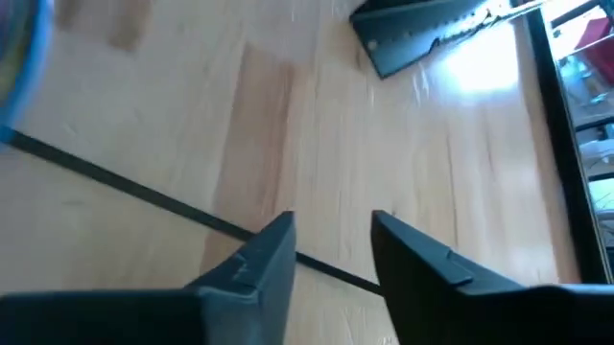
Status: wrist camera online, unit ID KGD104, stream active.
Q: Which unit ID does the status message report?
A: KGD104
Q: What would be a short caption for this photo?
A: Gripper above a wooden tabletop
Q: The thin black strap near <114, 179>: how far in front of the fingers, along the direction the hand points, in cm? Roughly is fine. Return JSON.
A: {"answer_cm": 1}
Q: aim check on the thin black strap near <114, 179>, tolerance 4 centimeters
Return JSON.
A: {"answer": false}
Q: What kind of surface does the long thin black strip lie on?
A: A light wooden surface
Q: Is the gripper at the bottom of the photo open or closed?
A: Open
